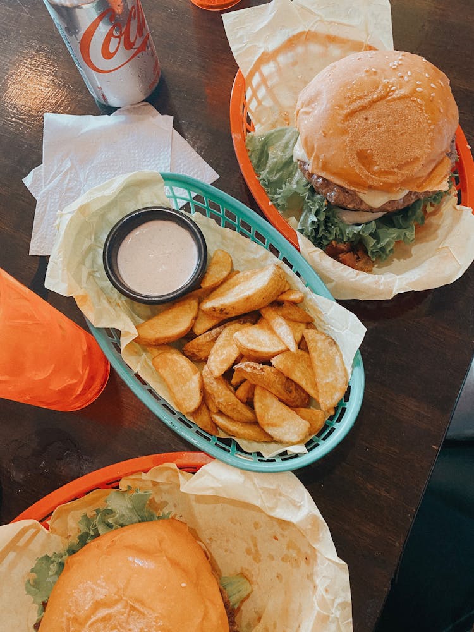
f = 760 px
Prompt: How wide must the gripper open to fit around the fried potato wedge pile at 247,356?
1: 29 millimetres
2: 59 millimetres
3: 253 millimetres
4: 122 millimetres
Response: 4

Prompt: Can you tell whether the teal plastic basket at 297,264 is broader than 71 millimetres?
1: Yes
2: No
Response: 1

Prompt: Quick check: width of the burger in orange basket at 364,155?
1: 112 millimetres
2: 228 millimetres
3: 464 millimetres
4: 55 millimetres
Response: 1

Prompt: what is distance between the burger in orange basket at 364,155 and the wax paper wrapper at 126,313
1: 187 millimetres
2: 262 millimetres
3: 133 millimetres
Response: 1

